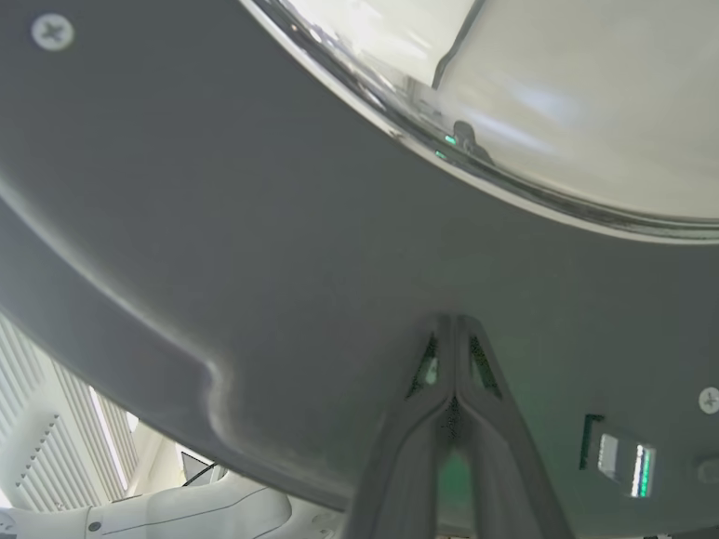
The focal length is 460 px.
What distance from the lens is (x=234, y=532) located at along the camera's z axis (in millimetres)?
417

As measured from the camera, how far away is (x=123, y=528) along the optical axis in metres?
0.41

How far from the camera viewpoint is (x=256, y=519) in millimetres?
419

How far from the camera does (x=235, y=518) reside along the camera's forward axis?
0.42 m

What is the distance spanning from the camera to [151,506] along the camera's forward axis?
0.42 metres
